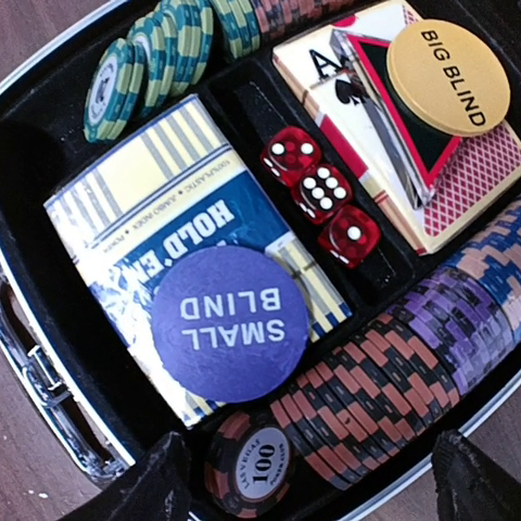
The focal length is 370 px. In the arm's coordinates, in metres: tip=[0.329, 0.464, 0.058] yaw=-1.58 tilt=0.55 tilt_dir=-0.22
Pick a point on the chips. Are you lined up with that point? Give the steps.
Chips: pixel (442, 337)
Spot straight below the gripper: (311, 455)
Offset right in the picture ≈ 0.037 m
Offset up in the picture ≈ 0.032 m
Picture right, in the arm's axes = (cos(yaw), sin(yaw)) = (cos(-1.58), sin(-1.58)) = (-0.009, -1.000)
Picture up, in the arm's axes = (-sin(yaw), cos(yaw)) = (1.000, -0.009)
Move = offset right × picture right + offset up × picture up = 0.037 × (-0.009, -1.000) + 0.032 × (1.000, -0.009) = (0.032, -0.037) m
Target = tip + move = (0.329, 0.464) + (0.032, -0.037) = (0.361, 0.427) m
Length of the move = √(0.032² + (-0.037)²) = 0.049 m
Lined up (within 0.02 m)? 0.049 ≥ 0.02, so no
